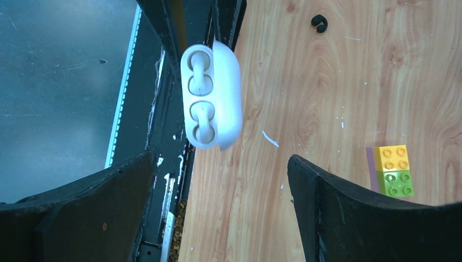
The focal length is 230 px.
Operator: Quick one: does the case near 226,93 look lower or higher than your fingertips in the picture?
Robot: Higher.
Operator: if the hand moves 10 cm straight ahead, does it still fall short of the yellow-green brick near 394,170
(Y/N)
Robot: N.
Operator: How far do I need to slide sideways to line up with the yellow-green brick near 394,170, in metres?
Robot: Right: 0.212 m.
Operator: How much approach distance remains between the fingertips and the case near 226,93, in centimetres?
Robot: 1.7 cm.
